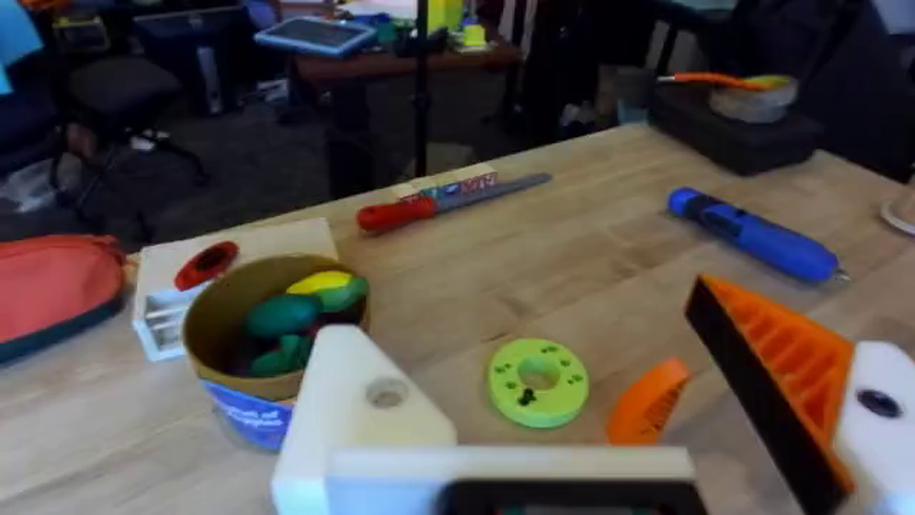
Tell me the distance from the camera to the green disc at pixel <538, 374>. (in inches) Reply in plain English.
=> Maybe 18.7 in.
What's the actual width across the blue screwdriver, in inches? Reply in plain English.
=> I'd say 1.7 in.
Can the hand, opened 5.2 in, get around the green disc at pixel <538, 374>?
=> yes
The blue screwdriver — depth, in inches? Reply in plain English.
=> Around 24.0 in.
